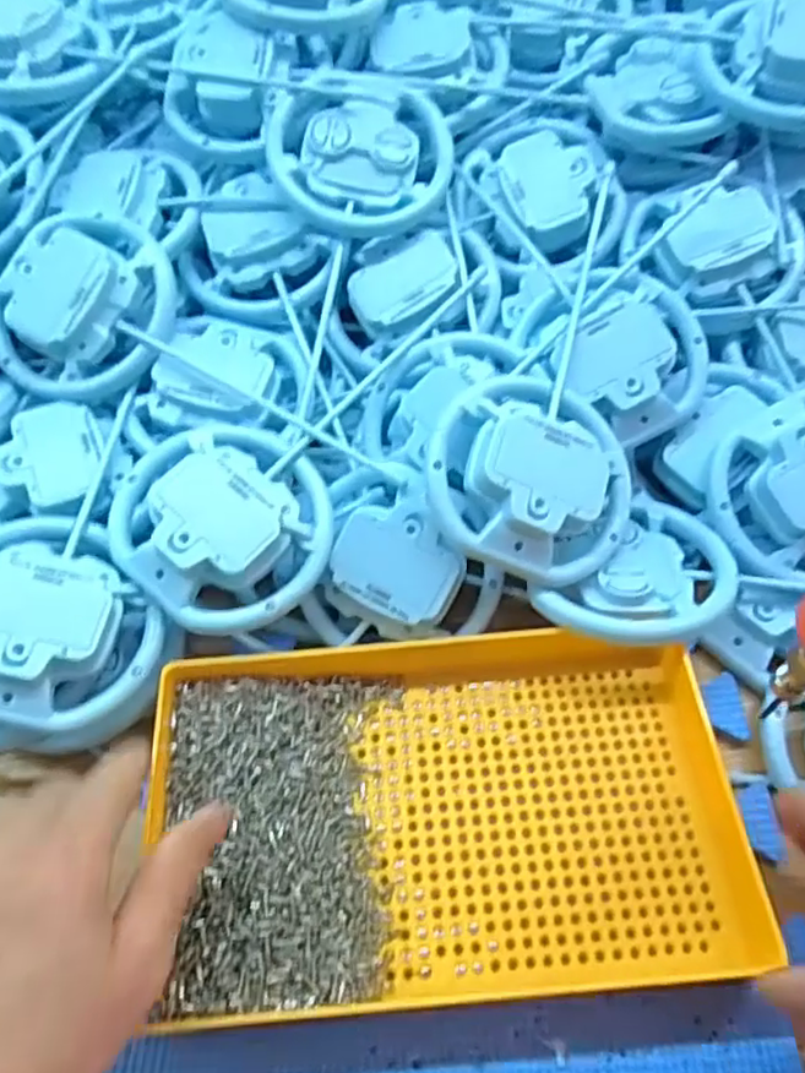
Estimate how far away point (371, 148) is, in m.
0.429
